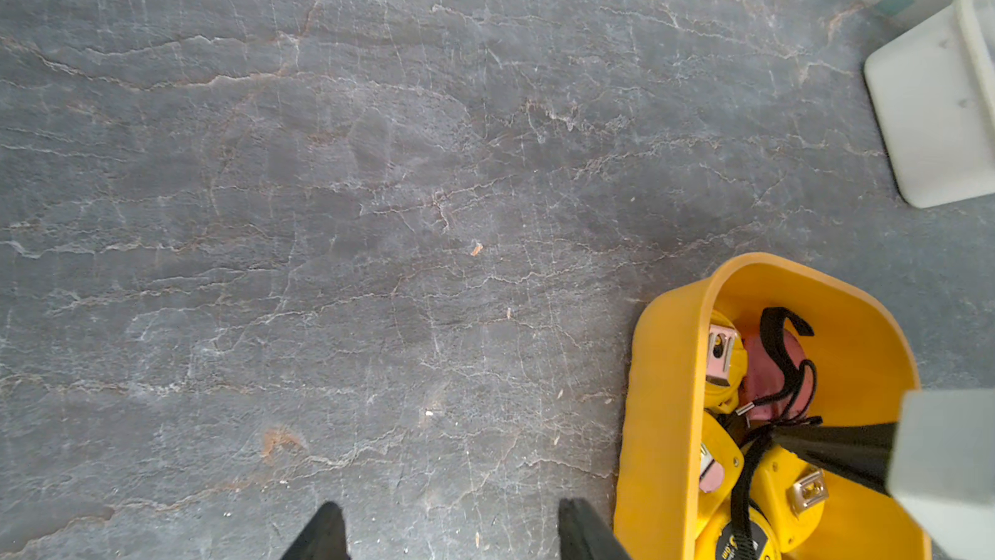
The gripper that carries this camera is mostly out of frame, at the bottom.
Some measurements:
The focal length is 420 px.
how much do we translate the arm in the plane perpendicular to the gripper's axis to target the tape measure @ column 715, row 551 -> 14.6 centimetres right, then 13.3 centimetres down.
